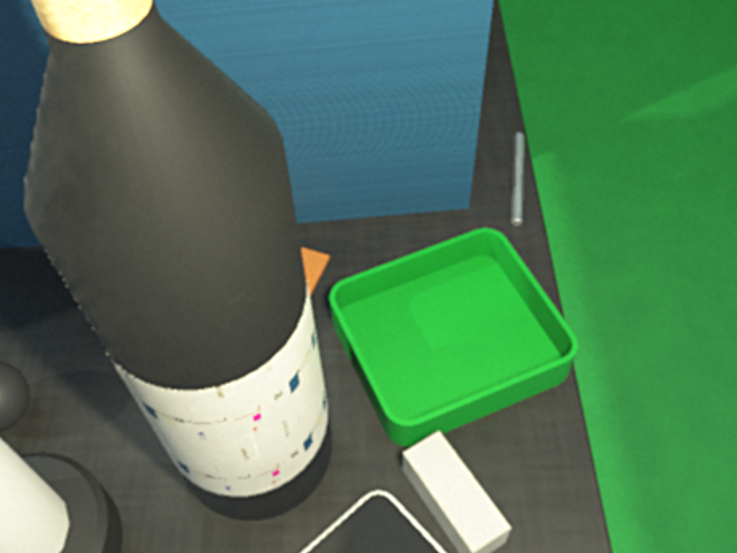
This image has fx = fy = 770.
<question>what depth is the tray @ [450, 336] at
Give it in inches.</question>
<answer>18.9 inches.</answer>
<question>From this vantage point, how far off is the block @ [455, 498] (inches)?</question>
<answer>15.6 inches.</answer>
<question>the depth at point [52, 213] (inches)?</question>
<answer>9.0 inches.</answer>
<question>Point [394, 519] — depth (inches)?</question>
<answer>16.1 inches.</answer>
